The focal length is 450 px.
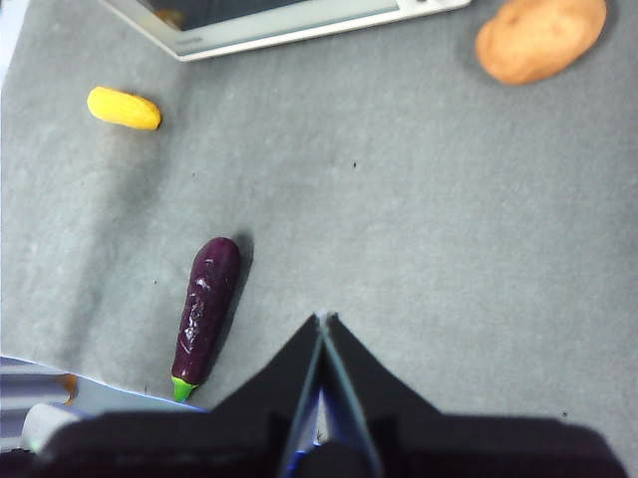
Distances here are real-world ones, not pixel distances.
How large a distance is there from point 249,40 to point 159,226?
24.1 cm

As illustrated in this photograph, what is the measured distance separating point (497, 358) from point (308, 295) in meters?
0.17

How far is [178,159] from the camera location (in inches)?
21.98

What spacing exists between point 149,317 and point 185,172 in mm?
177

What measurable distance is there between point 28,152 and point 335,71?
56.1 cm

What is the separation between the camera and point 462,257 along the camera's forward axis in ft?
1.21

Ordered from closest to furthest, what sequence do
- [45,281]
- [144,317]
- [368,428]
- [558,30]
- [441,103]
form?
1. [368,428]
2. [558,30]
3. [441,103]
4. [144,317]
5. [45,281]

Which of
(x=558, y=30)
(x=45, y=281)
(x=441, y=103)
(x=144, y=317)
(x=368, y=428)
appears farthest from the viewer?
(x=45, y=281)

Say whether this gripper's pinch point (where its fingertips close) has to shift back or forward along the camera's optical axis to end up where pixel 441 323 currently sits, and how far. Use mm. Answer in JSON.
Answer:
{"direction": "forward", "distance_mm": 231}

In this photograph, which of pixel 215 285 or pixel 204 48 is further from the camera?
pixel 204 48

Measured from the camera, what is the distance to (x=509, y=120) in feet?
1.24

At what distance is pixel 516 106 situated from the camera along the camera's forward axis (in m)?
0.38

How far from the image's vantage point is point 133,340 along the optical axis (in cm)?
52.3

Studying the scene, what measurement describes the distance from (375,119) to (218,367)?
294mm

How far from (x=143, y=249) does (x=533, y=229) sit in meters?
0.43

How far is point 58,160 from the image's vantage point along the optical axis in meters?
0.69

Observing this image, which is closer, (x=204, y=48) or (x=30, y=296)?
(x=204, y=48)

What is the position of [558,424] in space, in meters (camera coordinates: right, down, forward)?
(0.030, 0.024, 0.059)

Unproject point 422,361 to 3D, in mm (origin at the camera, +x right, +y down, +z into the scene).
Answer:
(77, 101, 364)

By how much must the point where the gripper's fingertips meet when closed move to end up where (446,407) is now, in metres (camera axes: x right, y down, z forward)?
(0.092, 0.106, 0.214)

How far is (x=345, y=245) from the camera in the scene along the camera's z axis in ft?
1.39

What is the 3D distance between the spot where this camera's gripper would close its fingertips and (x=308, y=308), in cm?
29.5

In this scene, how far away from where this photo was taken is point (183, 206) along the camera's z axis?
0.54 meters

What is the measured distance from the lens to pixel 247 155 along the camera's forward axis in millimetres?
507

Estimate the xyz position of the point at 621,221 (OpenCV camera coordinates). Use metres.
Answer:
(0.210, -0.011, 0.322)

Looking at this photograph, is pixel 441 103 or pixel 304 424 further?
pixel 441 103

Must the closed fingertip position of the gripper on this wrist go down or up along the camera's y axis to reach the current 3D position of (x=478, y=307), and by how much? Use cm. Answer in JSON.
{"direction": "down", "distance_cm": 2.9}
